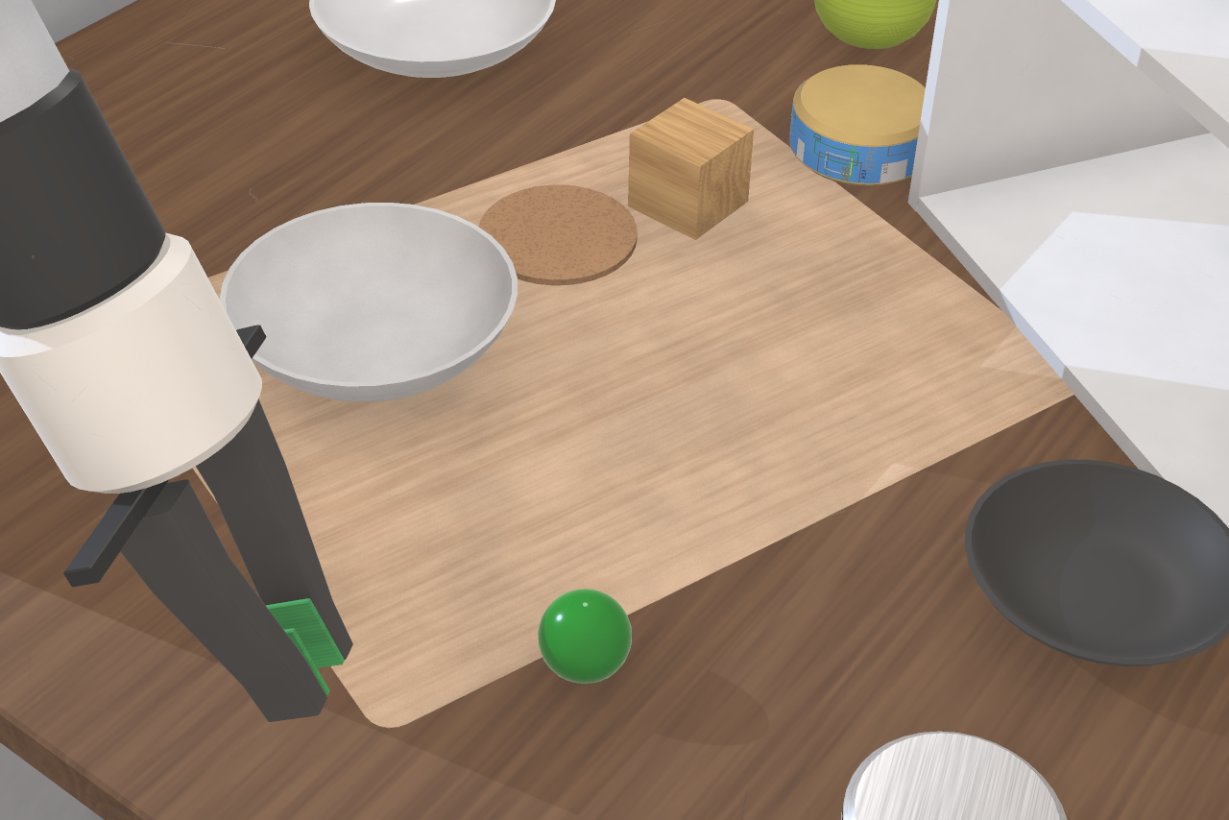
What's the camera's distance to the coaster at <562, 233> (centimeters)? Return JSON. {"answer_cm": 98.6}
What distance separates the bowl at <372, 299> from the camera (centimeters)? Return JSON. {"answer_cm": 94.0}
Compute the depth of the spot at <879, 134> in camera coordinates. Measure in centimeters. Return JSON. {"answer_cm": 100.9}
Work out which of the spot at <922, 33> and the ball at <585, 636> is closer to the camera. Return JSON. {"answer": "ball at <585, 636>"}
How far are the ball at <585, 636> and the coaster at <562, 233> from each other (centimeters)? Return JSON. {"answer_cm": 32.1}
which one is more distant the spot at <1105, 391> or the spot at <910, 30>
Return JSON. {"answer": "spot at <910, 30>"}
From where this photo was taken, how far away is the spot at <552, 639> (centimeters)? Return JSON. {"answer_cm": 73.4}
